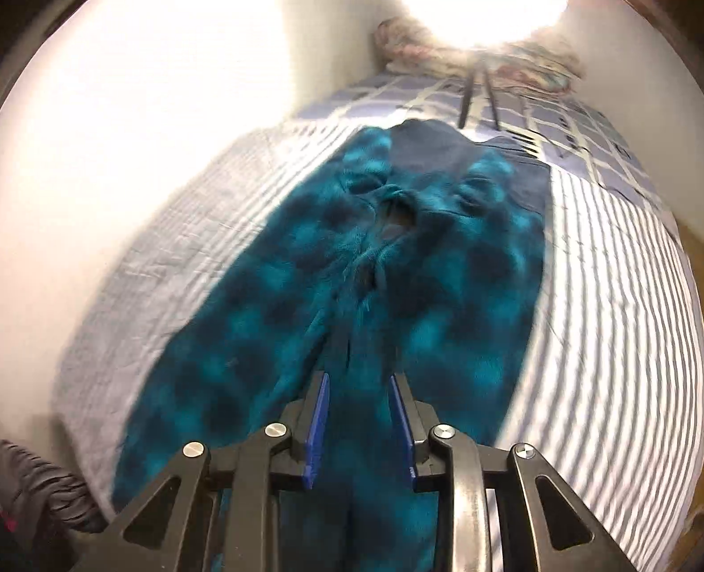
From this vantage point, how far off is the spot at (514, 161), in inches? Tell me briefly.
Looking through the camera, the spot at (514, 161) is about 12.4 in away.

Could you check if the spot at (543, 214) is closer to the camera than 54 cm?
yes

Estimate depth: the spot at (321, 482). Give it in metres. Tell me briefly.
From where the picture was taken, the spot at (321, 482) is about 0.147 m away.

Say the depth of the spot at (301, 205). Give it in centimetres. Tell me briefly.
Along the camera's viewing axis, the spot at (301, 205) is 28.0 cm out.

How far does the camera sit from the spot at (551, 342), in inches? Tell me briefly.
In this image, the depth of the spot at (551, 342) is roughly 7.9 in.

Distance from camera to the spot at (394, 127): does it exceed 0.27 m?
yes

